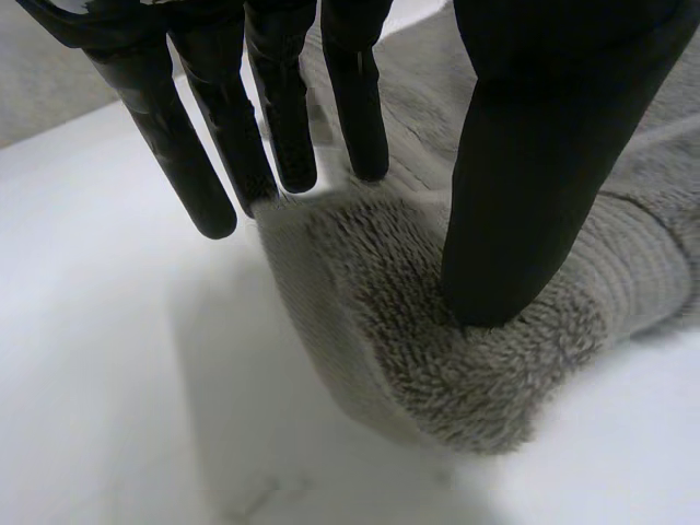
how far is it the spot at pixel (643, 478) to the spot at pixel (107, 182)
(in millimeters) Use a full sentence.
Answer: Measured in 3D, the distance from the spot at pixel (643, 478) to the spot at pixel (107, 182) is 380 mm.
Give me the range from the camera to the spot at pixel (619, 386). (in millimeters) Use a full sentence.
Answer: From where the picture was taken, the spot at pixel (619, 386) is about 122 mm away.
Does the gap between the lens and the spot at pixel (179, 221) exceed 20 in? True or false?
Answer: false
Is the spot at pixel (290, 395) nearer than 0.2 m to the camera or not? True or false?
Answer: true
